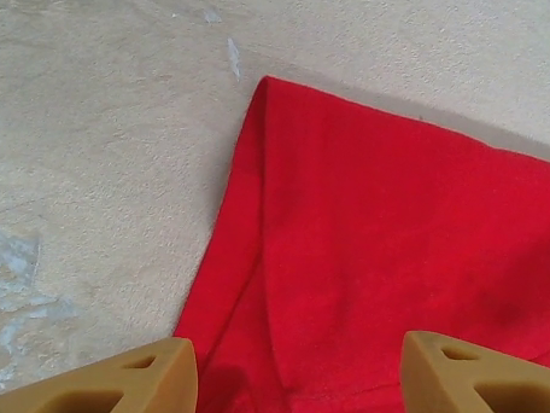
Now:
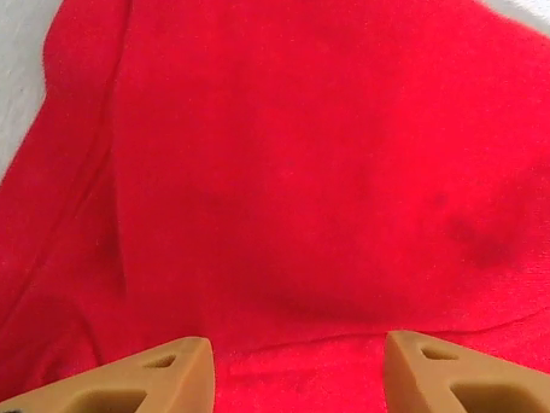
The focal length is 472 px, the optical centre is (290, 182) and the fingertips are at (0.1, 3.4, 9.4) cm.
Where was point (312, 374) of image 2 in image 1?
[396, 408]
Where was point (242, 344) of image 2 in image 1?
[350, 389]
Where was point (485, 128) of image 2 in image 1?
[495, 224]
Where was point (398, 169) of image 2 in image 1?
[438, 260]
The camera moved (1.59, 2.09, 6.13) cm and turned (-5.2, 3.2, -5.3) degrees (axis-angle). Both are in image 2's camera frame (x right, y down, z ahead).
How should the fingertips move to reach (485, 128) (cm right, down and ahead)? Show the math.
In image 1: (495, 224)
Lens distortion: small
With the camera's turn undone = (495, 224) rotated by (5.2, -3.2, 5.3) degrees = (461, 198)
Shift in y = 198 - 128 = 70 px
Pixels from centre = 198 - 182 = 16 px
Depth = (focal length * move down - pixels from centre * move ahead) / shift = (472 * 2.09 - 16 * 6.13) / 70 = (986.48 - 98.08) / 70 = 888.4 / 70 = 12.7 cm
Right of the camera = (x - centre x) * depth / focal length = (485 - 290) * 12.7 / 472 = 5.2 cm
Down from the camera = (y - centre y) * depth / focal length = (128 - 182) * 12.7 / 472 = -1.5 cm
From the fingertips = (right, down, depth) - fingertips = (5.2, -1.5, 12.7) - (0.1, 3.4, 9.4) = (5.1, -4.9, 3.3) cm
Between the fingers? no
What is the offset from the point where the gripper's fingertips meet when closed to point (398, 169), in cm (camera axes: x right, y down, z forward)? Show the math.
In image 1: (438, 260)
Lens distortion: small
With the camera's turn undone = (438, 260) rotated by (5.2, -3.2, 5.3) degrees = (402, 227)
Shift in y = 227 - 169 = 58 px
Pixels from centre = 227 - 182 = 45 px
Depth = (focal length * move down - pixels from centre * move ahead) / shift = (472 * 2.09 - 45 * 6.13) / 58 = (986.48 - 275.85) / 58 = 710.63 / 58 = 12.3 cm
Right of the camera = (x - centre x) * depth / focal length = (398 - 290) * 12.3 / 472 = 2.8 cm
Down from the camera = (y - centre y) * depth / focal length = (169 - 182) * 12.3 / 472 = -0.3 cm
From the fingertips = (right, down, depth) - fingertips = (2.8, -0.3, 12.3) - (0.1, 3.4, 9.4) = (2.7, -3.7, 2.9) cm
Between the fingers? no
